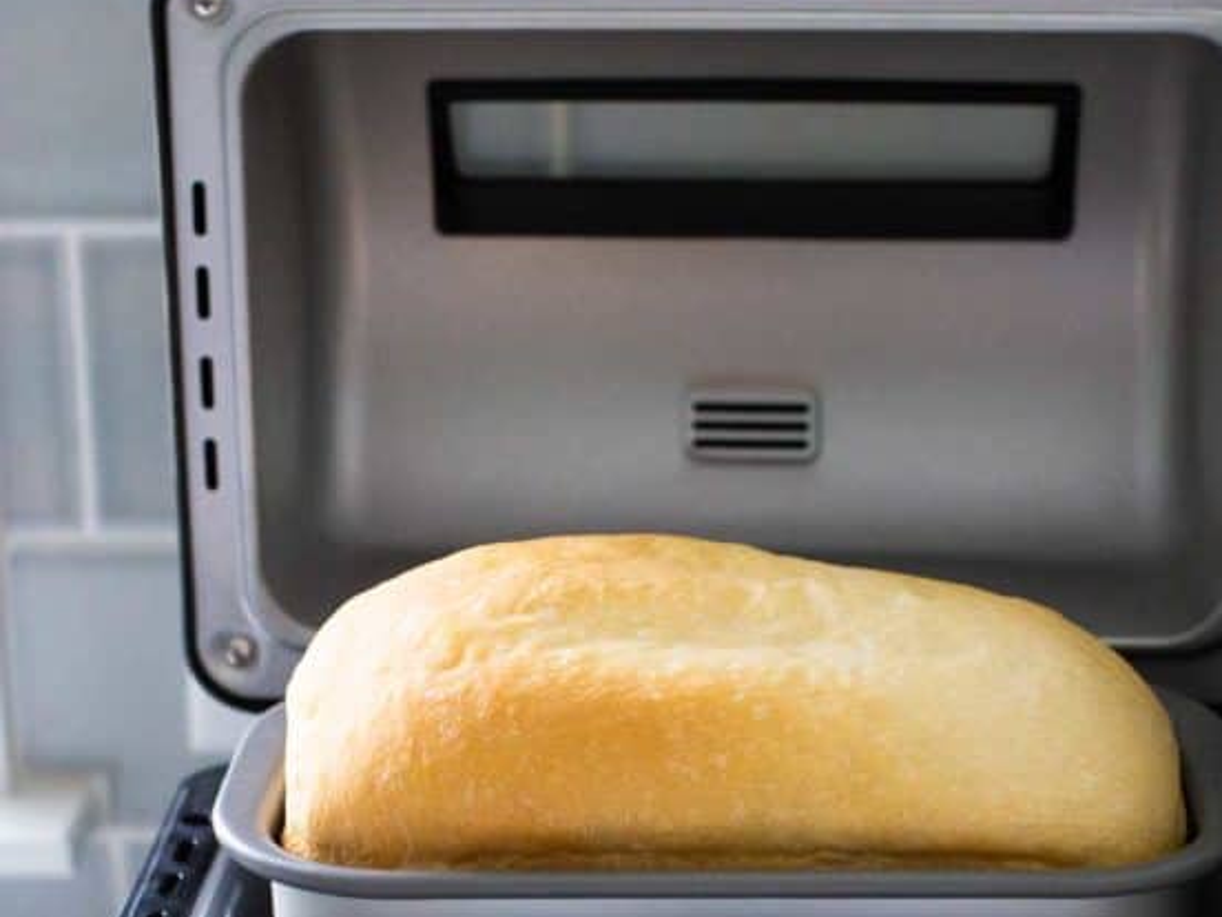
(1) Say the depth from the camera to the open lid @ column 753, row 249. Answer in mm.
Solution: It's 1152 mm away.
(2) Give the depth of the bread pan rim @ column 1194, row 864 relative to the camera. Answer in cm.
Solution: It's 98.0 cm away.
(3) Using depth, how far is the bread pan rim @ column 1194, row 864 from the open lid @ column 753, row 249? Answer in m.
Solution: ~0.262 m
